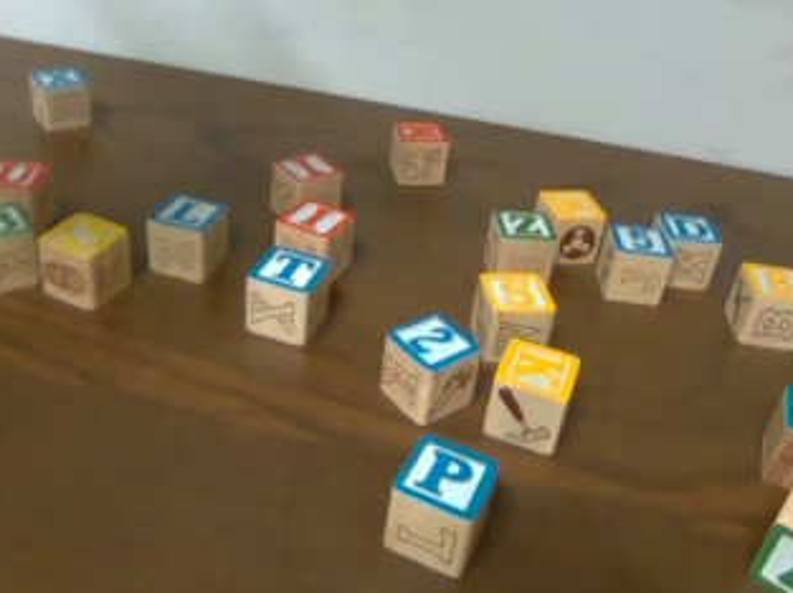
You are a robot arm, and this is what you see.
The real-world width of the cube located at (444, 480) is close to 31 mm.
